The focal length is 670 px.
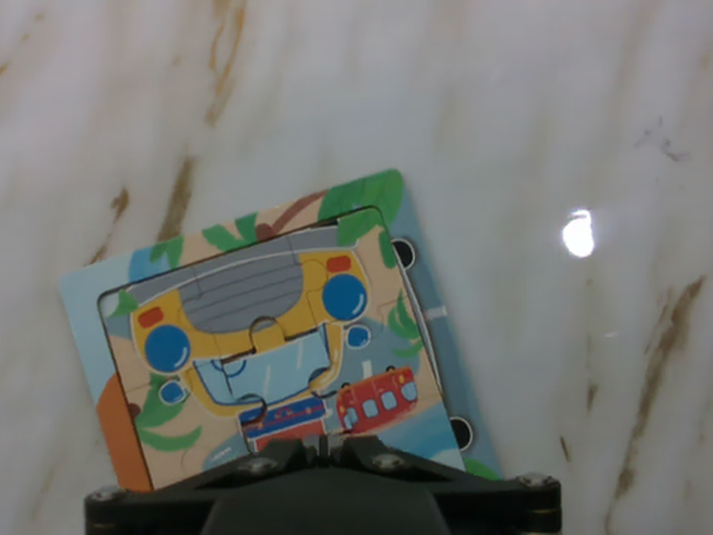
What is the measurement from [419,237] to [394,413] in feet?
0.239

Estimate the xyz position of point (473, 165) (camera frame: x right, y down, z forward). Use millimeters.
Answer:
(49, -43, 283)

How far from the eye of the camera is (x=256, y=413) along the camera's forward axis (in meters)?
0.270

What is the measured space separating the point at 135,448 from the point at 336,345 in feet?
0.297

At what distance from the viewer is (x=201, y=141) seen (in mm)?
280

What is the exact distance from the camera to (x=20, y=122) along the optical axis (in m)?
0.278

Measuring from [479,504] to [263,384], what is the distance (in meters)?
0.164

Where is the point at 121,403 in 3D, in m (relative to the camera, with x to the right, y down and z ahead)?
(-0.095, 0.055, 0.269)

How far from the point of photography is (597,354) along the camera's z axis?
11.08 inches

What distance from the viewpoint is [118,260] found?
0.894ft

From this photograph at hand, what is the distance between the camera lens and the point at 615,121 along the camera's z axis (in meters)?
0.287

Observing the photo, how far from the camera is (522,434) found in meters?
0.279

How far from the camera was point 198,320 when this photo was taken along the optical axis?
10.69 inches

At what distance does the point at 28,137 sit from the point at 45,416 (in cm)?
11.6

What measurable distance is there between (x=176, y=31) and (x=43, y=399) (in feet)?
0.532

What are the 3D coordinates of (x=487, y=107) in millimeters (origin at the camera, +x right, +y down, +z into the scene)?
(55, -67, 285)

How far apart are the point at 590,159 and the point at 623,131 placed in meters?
0.018

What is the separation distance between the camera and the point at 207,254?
0.273 metres
